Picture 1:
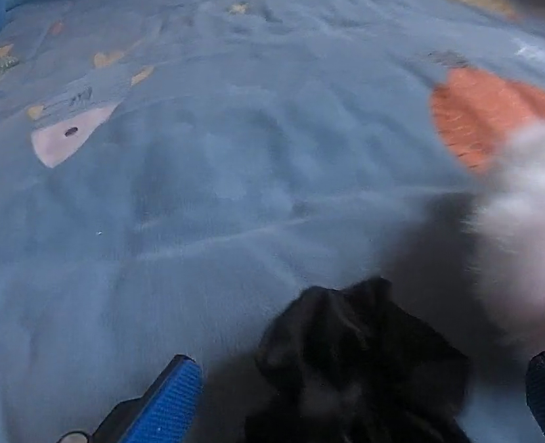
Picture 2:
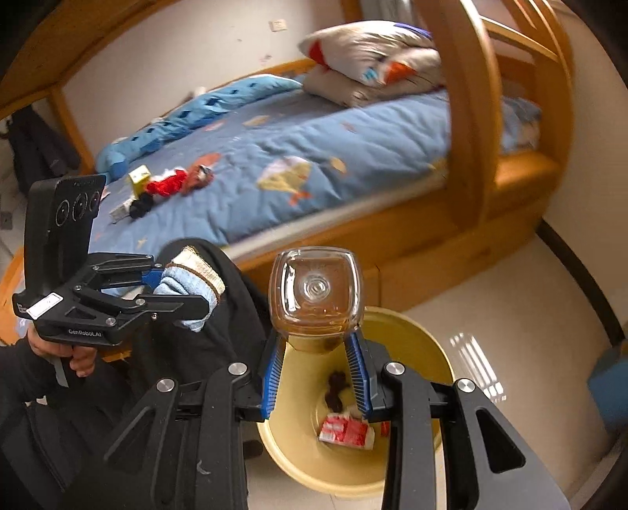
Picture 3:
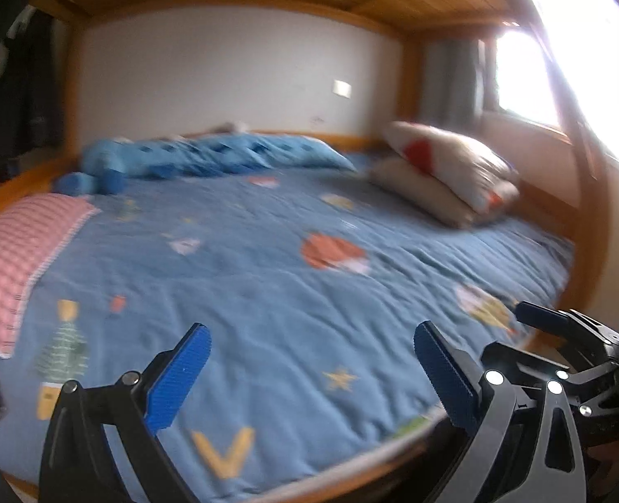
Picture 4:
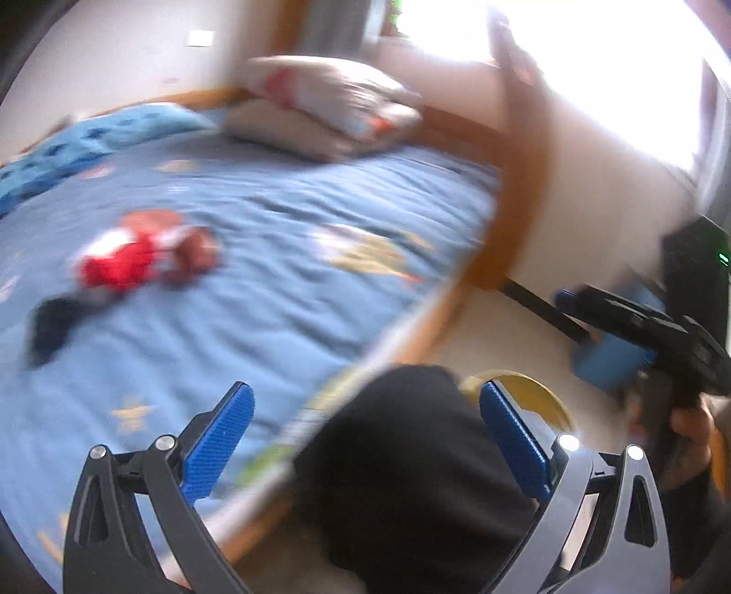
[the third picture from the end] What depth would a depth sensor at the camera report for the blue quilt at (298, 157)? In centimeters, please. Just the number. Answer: 45.5
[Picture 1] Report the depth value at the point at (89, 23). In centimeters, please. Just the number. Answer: 52.6
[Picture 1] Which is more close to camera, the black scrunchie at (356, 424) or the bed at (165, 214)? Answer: black scrunchie
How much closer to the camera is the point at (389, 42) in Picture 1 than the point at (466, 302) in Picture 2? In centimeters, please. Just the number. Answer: 26.6
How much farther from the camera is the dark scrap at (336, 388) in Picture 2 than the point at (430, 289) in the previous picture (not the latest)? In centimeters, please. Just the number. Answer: 7.1
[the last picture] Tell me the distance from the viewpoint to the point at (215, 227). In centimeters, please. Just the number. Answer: 35.2
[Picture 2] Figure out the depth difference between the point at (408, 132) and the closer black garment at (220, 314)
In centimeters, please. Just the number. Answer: 13.4
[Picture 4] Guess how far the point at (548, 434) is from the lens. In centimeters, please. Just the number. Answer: 6.9
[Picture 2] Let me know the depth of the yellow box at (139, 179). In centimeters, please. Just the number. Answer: 43.8
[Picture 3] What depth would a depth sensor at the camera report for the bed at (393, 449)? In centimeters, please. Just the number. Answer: 22.2
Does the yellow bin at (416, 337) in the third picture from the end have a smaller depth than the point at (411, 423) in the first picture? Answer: Nope
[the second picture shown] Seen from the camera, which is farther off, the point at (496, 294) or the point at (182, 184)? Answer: point at (496, 294)
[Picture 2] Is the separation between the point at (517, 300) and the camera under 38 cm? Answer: Nope
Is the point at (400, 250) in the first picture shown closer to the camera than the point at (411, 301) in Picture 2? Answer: Yep
